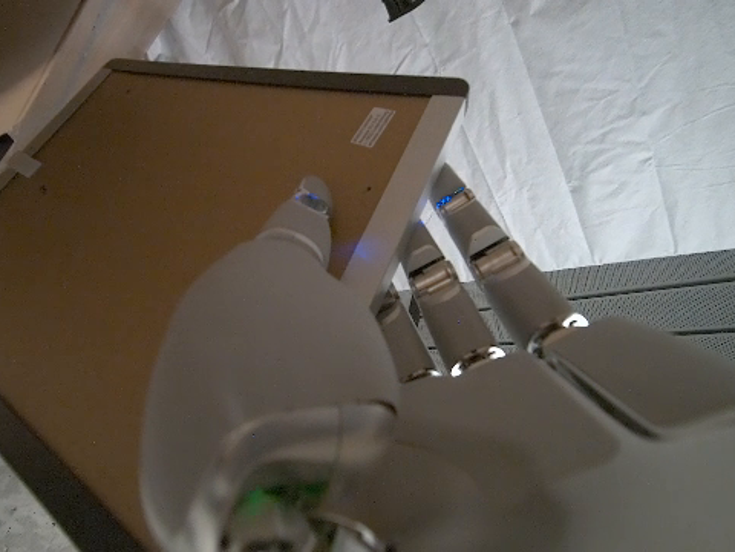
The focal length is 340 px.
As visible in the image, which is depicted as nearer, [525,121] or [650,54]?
[650,54]

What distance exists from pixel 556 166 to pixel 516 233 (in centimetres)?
16.1

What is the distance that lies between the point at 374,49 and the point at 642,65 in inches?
15.60

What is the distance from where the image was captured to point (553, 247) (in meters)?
0.80

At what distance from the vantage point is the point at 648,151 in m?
0.62

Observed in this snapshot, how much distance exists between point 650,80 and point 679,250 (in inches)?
12.84

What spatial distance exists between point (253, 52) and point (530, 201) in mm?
616

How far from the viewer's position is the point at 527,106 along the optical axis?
2.036 ft

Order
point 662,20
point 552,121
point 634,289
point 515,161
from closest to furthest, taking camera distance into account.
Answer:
point 662,20, point 552,121, point 515,161, point 634,289

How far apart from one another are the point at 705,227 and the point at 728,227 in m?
0.03

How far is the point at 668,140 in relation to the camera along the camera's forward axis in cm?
59.9

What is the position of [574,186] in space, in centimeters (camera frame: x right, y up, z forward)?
(38.2, 15.2, 69.1)

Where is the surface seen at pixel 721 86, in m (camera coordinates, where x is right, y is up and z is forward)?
(0.483, 0.237, 0.539)

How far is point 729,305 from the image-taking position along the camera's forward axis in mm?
1264

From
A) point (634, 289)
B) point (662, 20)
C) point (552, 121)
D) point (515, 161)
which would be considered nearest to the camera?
point (662, 20)

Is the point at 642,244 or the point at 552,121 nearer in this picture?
the point at 552,121

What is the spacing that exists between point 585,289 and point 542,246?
3.243ft

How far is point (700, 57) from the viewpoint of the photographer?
0.52 m

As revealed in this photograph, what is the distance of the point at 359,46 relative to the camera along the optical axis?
24.50 inches

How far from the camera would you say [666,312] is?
1366 mm

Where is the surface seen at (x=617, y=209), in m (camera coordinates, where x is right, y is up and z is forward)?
(0.460, 0.112, 0.696)

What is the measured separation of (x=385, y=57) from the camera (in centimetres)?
62.6

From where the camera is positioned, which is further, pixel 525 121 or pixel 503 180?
pixel 503 180
